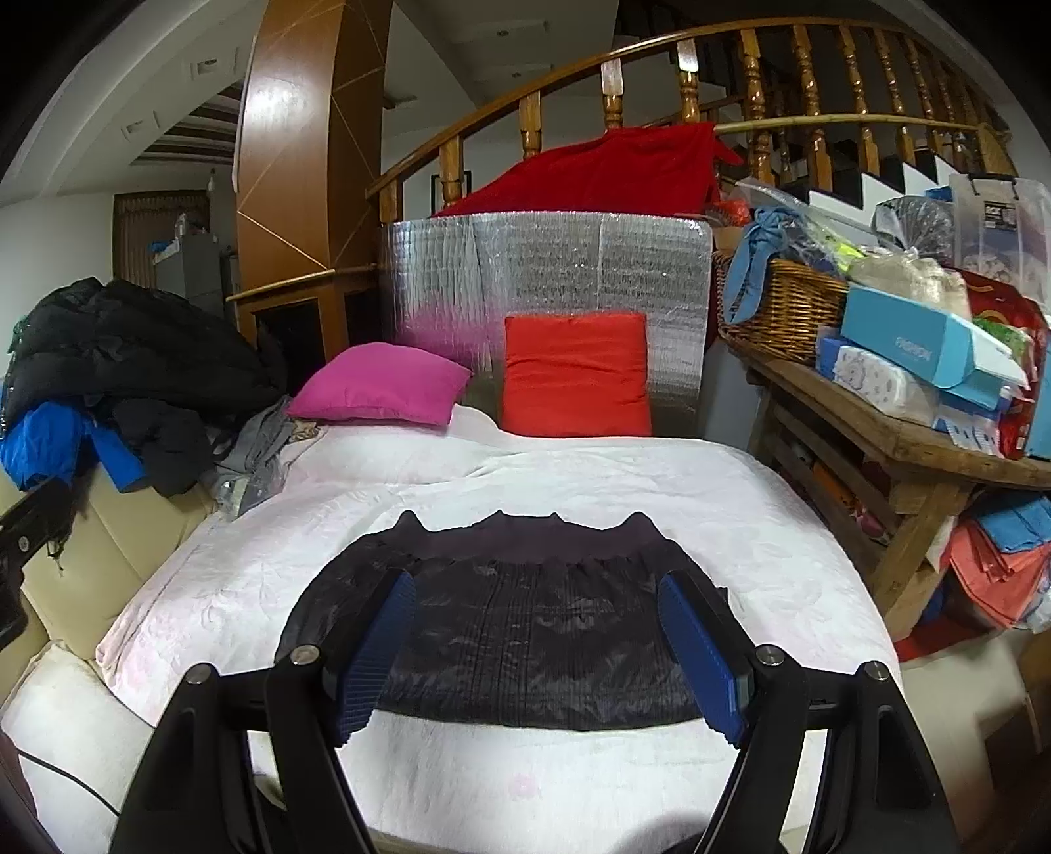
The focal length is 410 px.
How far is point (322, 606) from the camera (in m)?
0.395
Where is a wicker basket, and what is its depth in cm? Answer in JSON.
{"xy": [789, 309], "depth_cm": 66.7}
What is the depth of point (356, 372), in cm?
83.4
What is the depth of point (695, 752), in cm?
30.7
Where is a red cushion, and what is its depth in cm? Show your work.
Position in the image: (575, 375)
Edges: (504, 376), (647, 374)
Span in pixels = √((647 - 504)² + (376 - 374)²) = 143 px
Physical span ≈ 39.4 cm
Distance = focal length × physical span / span in pixels = 410 × 39.4 / 143 = 113.0 cm
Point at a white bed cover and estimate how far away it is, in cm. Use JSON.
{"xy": [592, 480], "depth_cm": 77.9}
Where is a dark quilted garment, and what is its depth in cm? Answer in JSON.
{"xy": [526, 625], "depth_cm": 39.7}
